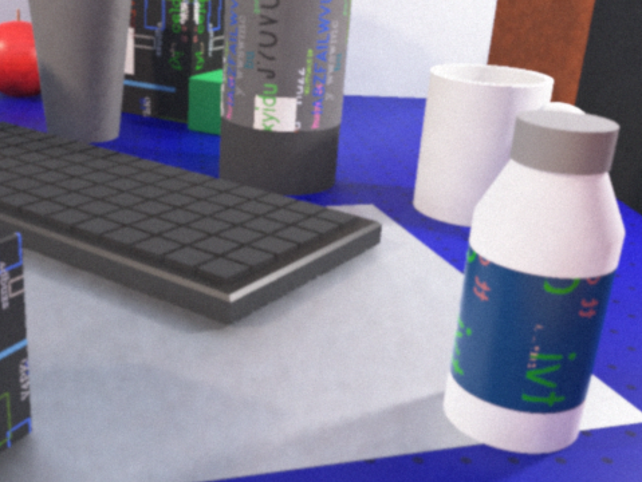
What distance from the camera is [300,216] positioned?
44.1 cm

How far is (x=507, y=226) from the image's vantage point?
0.268 m

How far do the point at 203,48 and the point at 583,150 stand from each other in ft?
1.541

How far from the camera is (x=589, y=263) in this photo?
0.265m

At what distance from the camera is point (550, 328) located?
0.888 feet

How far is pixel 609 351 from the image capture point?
36.4 centimetres

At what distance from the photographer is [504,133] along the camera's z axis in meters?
0.481

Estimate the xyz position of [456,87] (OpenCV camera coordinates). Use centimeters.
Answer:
(7.3, -8.4, 48.1)

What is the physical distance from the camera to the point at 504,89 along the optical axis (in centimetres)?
47.2

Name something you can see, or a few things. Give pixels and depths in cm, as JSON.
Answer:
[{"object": "cup", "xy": [81, 52], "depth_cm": 58.1}, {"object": "mug", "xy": [472, 134], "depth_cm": 48.3}, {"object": "bottle", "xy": [536, 285], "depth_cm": 26.7}]

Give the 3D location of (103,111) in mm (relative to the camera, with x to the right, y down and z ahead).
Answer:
(-155, -92, 607)

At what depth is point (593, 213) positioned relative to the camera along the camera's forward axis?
264mm
